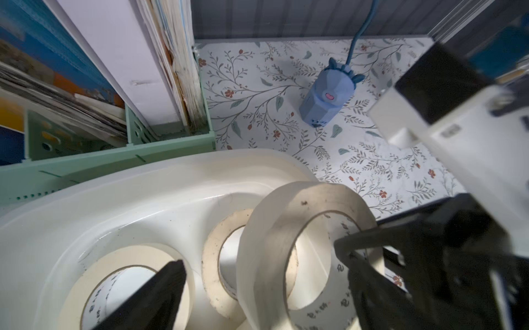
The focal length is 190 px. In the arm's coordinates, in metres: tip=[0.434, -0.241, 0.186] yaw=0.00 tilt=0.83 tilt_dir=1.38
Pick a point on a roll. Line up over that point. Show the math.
Roll: pixel (151, 257)
Spot straight below the gripper: (240, 247)
Gap right in the image ≈ -0.100 m
Gap up in the image ≈ -0.005 m
Image right, in the arm's axes = (cos(yaw), sin(yaw)) = (cos(0.00), sin(0.00)) = (1.000, 0.000)
Image up, in the arm's axes = (-sin(yaw), cos(yaw)) = (0.000, 1.000)
Move = gap right × image right + gap up × image up = -0.100 × (1.000, 0.000) + (-0.005) × (0.000, 1.000) = (-0.100, -0.005) m
New position = tip + move = (0.434, -0.241) + (-0.100, -0.005) = (0.334, -0.246) m
Length of the move = √((-0.100)² + (-0.005)²) = 0.100 m
Lined up before moving (within 0.02 m)? 0.100 ≥ 0.02, so no
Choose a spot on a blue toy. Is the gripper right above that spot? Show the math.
Blue toy: pixel (333, 88)
Spot straight below the gripper: (240, 247)
Gap right in the image ≈ 0.119 m
Gap up in the image ≈ 0.199 m
Image right, in the arm's axes = (cos(yaw), sin(yaw)) = (cos(0.00), sin(0.00)) = (1.000, 0.000)
Image up, in the arm's axes = (-sin(yaw), cos(yaw)) = (0.000, 1.000)
Move = gap right × image right + gap up × image up = 0.119 × (1.000, 0.000) + 0.199 × (0.000, 1.000) = (0.119, 0.199) m
New position = tip + move = (0.434, -0.241) + (0.119, 0.199) = (0.553, -0.042) m
Length of the move = √(0.119² + 0.199²) = 0.232 m
Lined up (within 0.02 m)? 0.232 ≥ 0.02, so no
